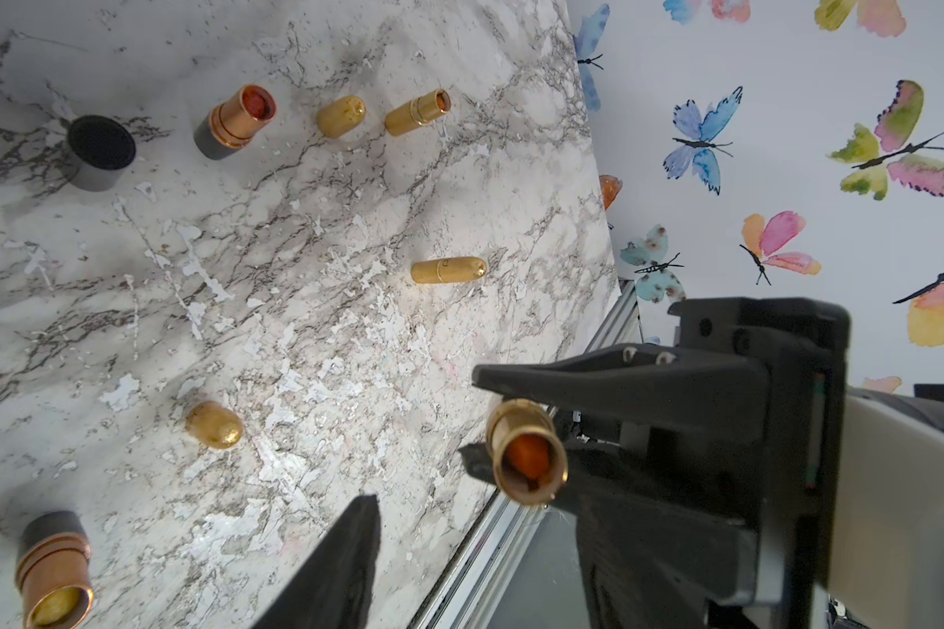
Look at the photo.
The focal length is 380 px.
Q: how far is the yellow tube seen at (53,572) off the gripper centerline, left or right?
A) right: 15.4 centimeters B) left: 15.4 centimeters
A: B
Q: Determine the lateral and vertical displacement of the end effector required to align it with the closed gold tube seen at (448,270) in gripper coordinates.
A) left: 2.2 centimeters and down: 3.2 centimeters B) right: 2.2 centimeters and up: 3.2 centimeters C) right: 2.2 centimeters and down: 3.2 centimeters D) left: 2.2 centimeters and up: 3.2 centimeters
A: A
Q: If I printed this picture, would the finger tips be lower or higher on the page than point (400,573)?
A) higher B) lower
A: A
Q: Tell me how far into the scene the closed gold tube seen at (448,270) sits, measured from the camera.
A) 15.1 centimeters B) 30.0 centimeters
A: B
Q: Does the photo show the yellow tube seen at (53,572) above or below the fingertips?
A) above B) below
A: B
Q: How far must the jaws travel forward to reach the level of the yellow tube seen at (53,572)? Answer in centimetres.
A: 1.9 centimeters
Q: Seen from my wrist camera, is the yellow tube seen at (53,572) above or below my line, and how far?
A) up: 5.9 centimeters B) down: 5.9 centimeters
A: B
